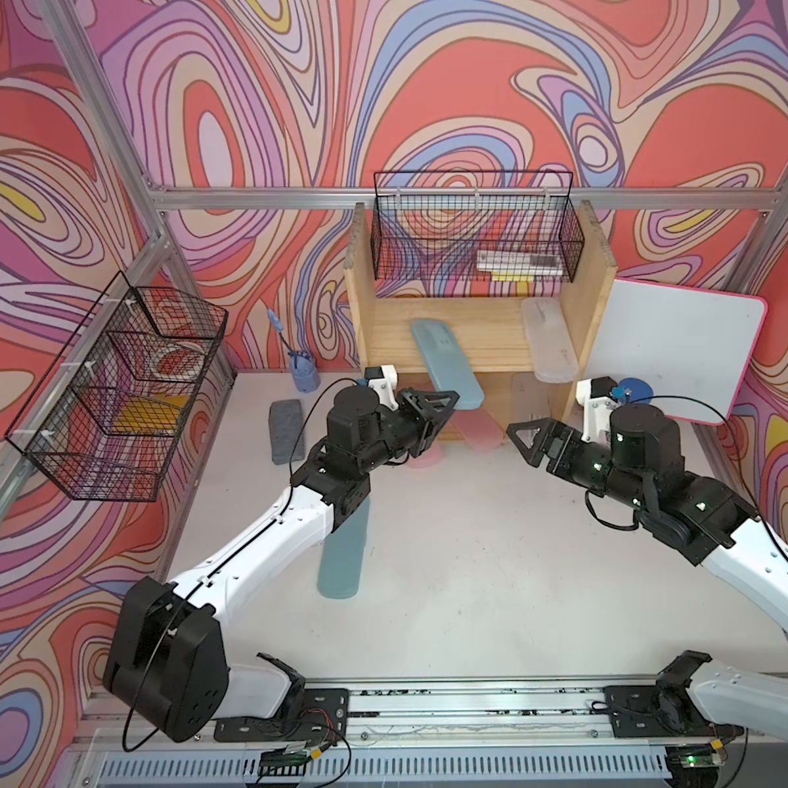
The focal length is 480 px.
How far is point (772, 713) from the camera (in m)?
0.52
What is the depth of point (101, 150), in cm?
80.8
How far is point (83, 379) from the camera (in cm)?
71.3
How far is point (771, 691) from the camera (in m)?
0.55
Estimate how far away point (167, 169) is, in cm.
88.4
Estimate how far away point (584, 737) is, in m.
0.74
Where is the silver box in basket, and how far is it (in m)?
(503, 264), 0.833 m
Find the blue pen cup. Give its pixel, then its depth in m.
(305, 366), 1.127 m
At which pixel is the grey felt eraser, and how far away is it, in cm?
(285, 415), 110.5 cm
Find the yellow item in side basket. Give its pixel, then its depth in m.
(159, 413), 0.726 m
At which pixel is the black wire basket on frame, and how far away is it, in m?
(105, 423), 0.750 m
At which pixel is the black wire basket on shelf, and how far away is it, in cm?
(477, 224), 98.2 cm
